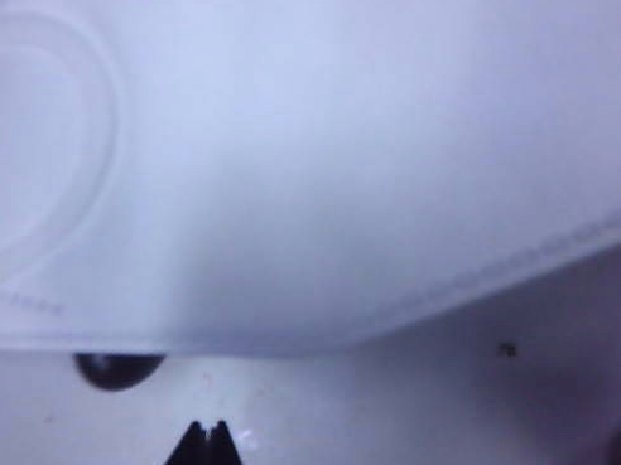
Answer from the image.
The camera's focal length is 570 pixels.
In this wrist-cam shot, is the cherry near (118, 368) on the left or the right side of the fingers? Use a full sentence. Horizontally, the cherry near (118, 368) is offset from the gripper to the left.
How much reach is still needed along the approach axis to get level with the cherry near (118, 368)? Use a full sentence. The approach-axis offset between the TCP and the cherry near (118, 368) is 1.5 centimeters.
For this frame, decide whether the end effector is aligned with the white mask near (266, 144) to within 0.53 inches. No.
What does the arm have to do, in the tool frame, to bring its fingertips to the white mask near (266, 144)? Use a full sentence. The hand-frame displacement from the fingertips to the white mask near (266, 144) is 0.9 centimeters to the right, 3.1 centimeters up and 4.4 centimeters forward.
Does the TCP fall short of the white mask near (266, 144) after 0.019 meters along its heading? Yes.
